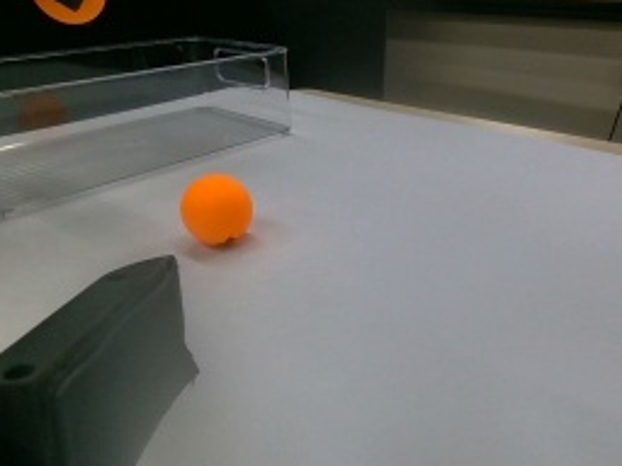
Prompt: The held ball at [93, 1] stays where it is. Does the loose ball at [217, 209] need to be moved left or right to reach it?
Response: Left

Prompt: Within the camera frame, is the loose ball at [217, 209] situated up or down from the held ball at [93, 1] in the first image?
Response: Down

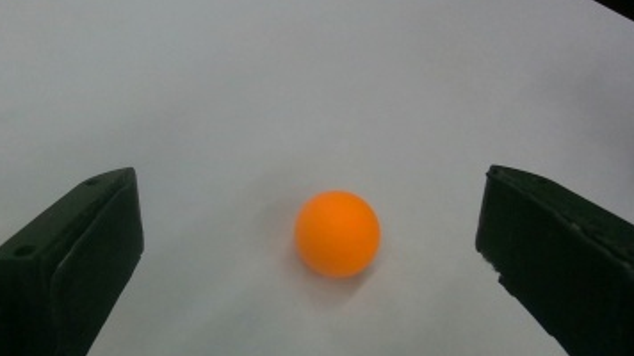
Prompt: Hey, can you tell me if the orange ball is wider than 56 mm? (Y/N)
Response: N

